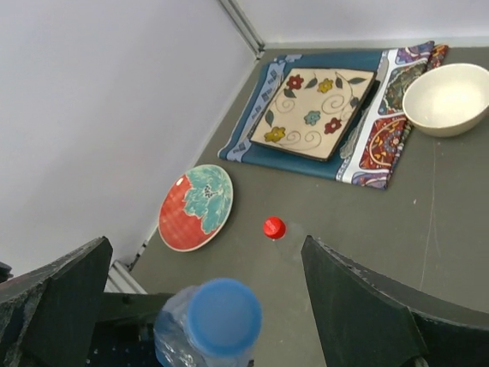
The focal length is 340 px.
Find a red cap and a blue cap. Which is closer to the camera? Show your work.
Red cap: at (272, 227), depth ≈ 46.4 cm
Blue cap: at (225, 313), depth ≈ 13.8 cm
Depths: 13.8 < 46.4
Answer: blue cap
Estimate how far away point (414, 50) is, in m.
0.629
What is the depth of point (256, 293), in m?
0.615
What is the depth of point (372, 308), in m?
0.085
